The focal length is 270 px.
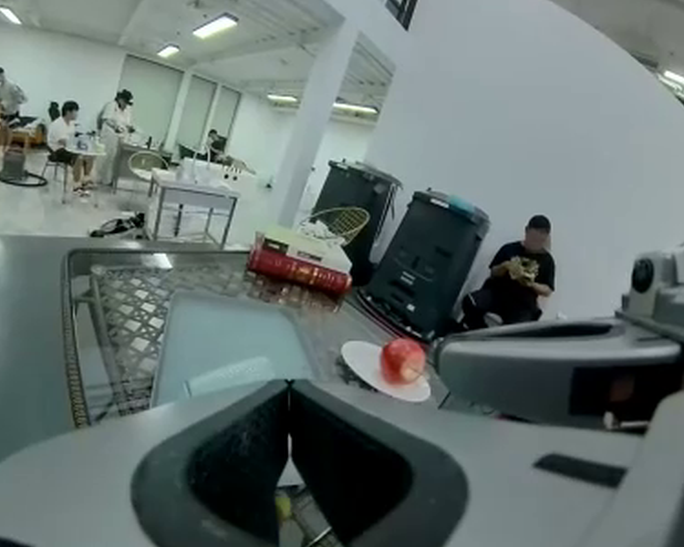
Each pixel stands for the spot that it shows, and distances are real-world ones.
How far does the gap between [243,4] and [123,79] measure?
3.035 m

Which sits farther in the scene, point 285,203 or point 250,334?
point 285,203

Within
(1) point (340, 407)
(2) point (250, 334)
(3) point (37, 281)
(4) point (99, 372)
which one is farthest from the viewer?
(3) point (37, 281)

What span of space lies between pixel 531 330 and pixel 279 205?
2.591 meters

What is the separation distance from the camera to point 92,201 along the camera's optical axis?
2.325 m

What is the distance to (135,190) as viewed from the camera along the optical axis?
3.171 metres

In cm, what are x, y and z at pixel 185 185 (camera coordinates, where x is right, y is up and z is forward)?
(-117.0, 67.2, 179.0)

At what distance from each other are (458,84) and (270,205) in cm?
225.3

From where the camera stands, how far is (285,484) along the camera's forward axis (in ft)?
0.827

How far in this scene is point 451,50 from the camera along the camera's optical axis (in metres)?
2.373

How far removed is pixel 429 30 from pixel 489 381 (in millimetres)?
3754

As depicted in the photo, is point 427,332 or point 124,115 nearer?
point 427,332

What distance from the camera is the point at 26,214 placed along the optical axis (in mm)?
1515

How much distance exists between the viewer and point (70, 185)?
226.2 centimetres

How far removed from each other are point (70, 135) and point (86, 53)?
8.272 feet

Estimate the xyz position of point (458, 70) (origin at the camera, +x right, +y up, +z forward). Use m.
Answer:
(1.273, 1.991, 2.360)

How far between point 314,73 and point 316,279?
2.446 m

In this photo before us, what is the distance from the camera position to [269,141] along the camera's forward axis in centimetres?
503.6

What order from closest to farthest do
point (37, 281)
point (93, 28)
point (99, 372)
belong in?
point (99, 372), point (37, 281), point (93, 28)

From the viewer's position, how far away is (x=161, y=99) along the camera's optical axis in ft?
12.919

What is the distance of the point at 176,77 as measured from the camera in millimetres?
3922

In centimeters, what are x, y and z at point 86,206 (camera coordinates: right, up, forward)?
(-278.4, 70.9, 216.9)
